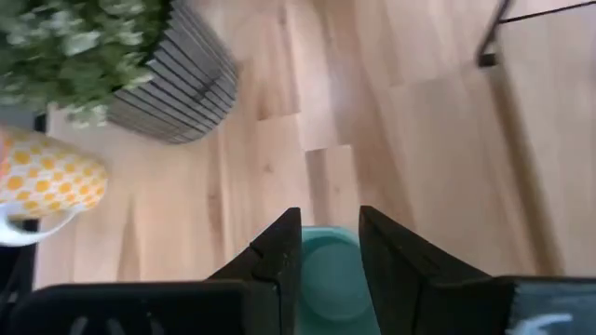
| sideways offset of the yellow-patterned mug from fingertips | left: 23.4 centimetres |
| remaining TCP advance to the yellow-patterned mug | 14.9 centimetres |
